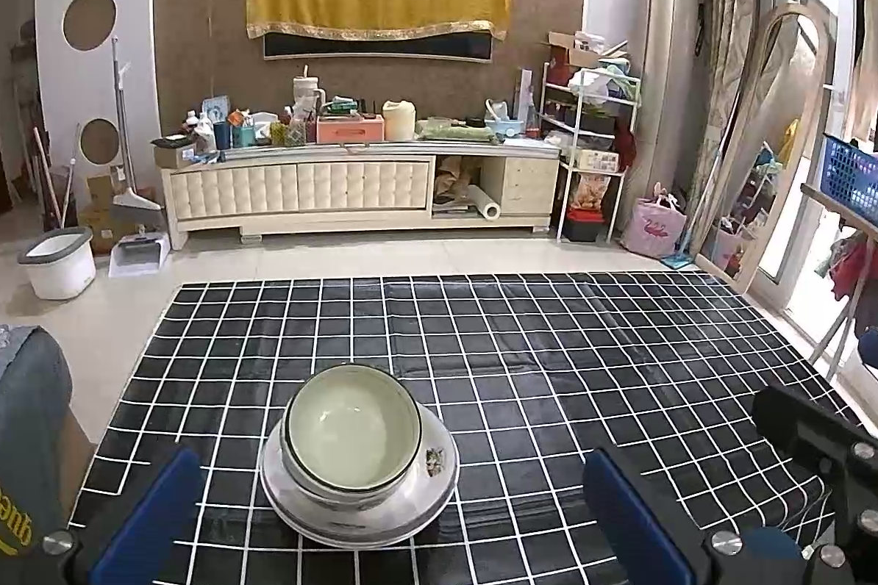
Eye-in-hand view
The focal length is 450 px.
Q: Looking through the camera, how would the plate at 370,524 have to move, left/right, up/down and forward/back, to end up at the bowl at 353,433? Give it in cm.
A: 1.3cm to the left, 7.4cm up, 1.1cm forward
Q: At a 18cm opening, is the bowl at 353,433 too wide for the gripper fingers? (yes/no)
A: no
